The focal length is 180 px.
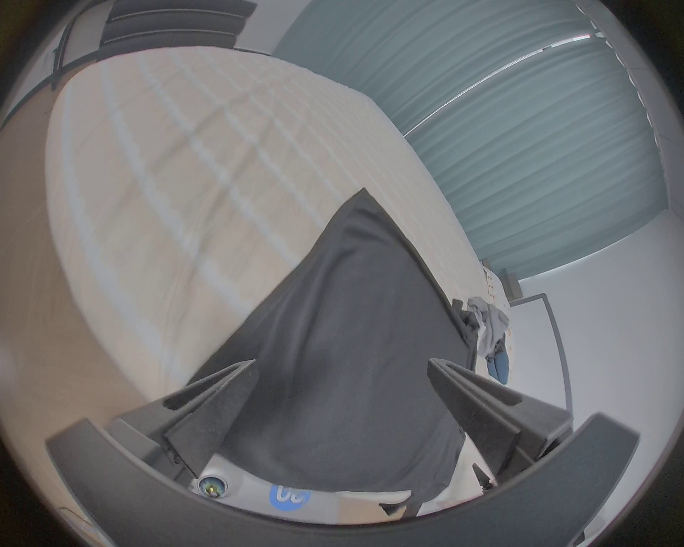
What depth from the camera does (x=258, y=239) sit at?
0.587ft

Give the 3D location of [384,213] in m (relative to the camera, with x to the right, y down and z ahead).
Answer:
(0.084, -0.116, 0.343)

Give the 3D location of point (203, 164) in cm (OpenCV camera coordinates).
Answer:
(-15.1, -11.9, 15.5)

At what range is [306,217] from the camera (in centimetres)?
23.1

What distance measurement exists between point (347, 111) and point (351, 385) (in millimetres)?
732

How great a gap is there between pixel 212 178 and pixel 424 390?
0.435 meters

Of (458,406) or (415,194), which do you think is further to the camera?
(415,194)

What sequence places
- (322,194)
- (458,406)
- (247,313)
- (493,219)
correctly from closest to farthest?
(458,406), (247,313), (322,194), (493,219)

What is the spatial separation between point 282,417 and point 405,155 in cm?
98.8

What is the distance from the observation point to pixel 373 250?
0.293 meters

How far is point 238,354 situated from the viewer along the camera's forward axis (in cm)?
13.0

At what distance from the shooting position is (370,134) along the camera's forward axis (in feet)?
1.762

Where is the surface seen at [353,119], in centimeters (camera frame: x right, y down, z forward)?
(4.0, -50.6, 49.7)

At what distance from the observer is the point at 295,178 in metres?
0.238

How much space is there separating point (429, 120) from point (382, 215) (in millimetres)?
1403

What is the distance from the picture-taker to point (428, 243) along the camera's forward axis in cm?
49.4

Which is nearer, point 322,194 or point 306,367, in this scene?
point 306,367

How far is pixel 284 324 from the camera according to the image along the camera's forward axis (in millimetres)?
162

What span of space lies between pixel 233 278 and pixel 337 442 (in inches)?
7.75

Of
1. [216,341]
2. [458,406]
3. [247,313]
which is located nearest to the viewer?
[458,406]

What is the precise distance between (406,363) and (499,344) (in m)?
0.666

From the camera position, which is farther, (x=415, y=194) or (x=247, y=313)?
(x=415, y=194)

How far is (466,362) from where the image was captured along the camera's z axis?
0.433m
